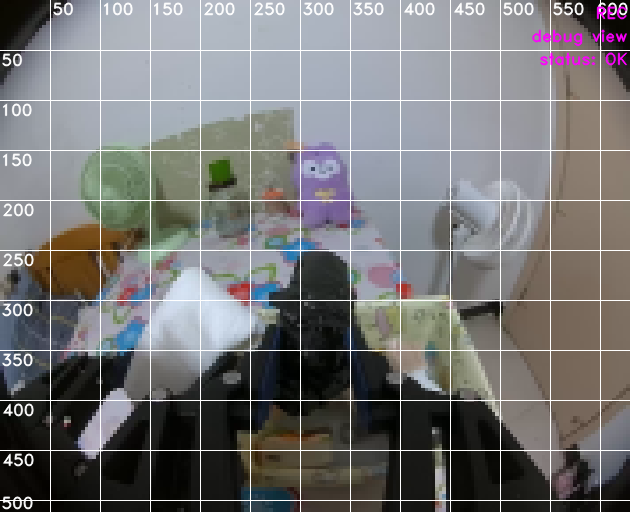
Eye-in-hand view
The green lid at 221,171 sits 48.3 cm from the camera.
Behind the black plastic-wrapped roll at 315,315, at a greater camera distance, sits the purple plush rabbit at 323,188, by 41.4 cm.
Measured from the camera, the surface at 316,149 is 57.1 cm away.
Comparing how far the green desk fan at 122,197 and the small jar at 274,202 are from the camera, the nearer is the green desk fan.
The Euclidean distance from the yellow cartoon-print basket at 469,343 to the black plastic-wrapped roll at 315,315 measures 14.7 cm.
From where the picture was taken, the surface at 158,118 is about 47.3 cm away.
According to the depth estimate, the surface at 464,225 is 58.5 cm from the camera.
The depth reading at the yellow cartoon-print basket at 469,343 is 16.9 cm.
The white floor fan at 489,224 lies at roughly 53.2 cm from the camera.
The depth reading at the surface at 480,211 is 52.7 cm.
